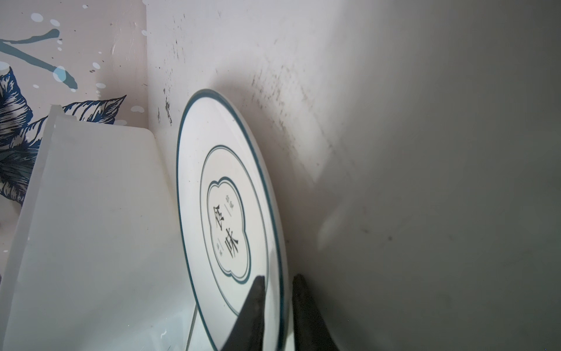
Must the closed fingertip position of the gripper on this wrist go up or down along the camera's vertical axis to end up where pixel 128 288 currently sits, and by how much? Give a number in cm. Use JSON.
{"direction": "down", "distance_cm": 6.1}

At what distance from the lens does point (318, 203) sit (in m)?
0.083

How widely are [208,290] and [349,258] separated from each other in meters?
0.153

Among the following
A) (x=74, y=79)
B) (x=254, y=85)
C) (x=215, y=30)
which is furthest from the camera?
(x=74, y=79)

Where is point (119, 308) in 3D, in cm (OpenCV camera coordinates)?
(-15.4, 12.2, 18.9)

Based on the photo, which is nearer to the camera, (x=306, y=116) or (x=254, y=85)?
(x=306, y=116)

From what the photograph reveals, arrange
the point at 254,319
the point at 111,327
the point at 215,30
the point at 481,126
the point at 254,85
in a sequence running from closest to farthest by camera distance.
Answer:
1. the point at 481,126
2. the point at 254,319
3. the point at 254,85
4. the point at 215,30
5. the point at 111,327

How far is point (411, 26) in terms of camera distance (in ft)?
0.170

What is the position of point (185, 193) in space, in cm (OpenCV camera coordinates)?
(-9.4, 2.0, 19.7)

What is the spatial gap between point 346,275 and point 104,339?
0.231 meters

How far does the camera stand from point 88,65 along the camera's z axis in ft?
1.313

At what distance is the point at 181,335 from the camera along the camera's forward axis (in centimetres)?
25.7

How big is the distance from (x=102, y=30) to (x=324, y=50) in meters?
0.519

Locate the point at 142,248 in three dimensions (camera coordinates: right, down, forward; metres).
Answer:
(-0.163, 0.085, 0.234)

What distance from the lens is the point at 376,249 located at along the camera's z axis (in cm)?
6.5

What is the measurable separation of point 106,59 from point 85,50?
3.1cm

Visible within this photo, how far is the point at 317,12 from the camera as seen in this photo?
7.4cm

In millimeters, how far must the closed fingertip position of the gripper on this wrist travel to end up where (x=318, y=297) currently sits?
19

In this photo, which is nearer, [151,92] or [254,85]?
[254,85]

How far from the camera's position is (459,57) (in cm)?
4.5

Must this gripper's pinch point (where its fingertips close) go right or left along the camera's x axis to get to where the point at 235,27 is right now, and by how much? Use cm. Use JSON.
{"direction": "left", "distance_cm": 2.6}

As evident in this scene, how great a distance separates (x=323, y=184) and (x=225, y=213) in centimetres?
8.4

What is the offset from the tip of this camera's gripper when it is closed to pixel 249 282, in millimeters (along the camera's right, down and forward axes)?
(-17, 12, 25)

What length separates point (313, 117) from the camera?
0.264ft

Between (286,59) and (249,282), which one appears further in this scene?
(249,282)

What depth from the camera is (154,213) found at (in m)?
0.277

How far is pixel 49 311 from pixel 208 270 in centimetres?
13.0
